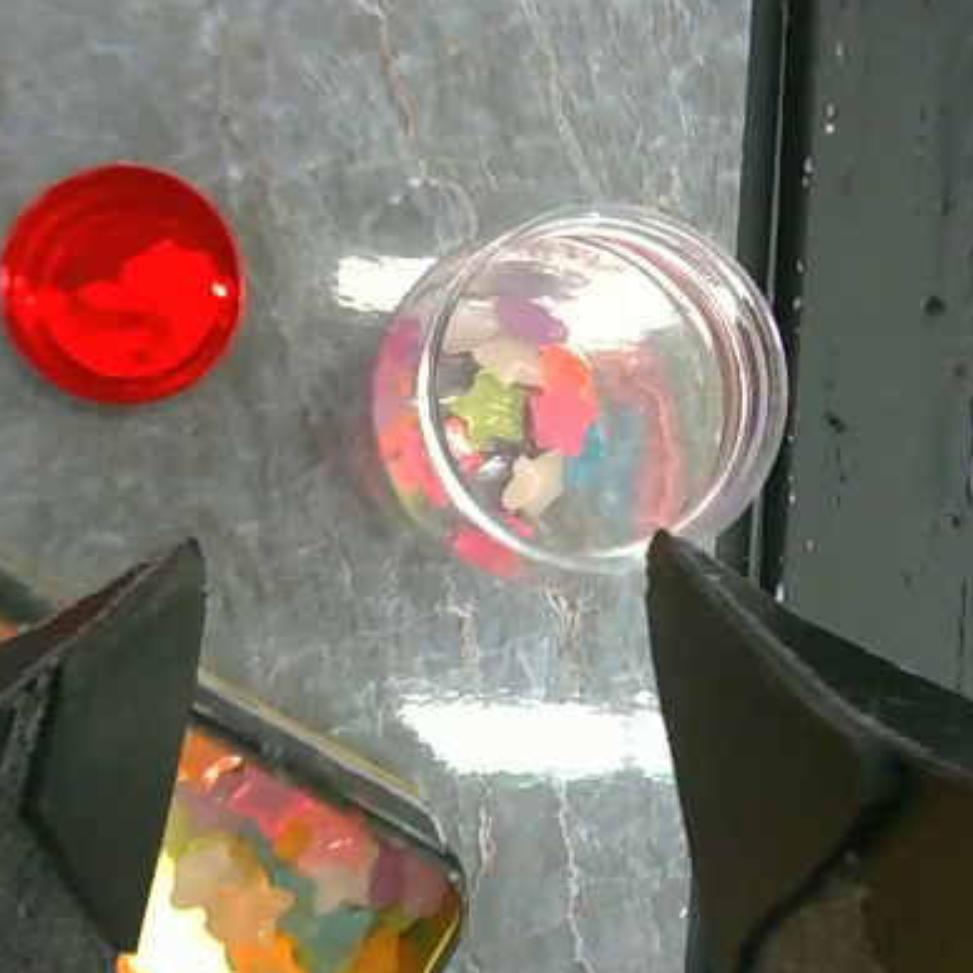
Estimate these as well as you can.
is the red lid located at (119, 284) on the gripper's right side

Nope

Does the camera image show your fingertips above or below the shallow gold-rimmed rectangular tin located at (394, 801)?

Above.

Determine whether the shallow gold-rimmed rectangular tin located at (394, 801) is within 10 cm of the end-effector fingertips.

Nope

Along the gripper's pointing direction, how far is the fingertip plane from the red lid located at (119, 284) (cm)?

12.3 cm.

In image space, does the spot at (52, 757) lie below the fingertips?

Yep.

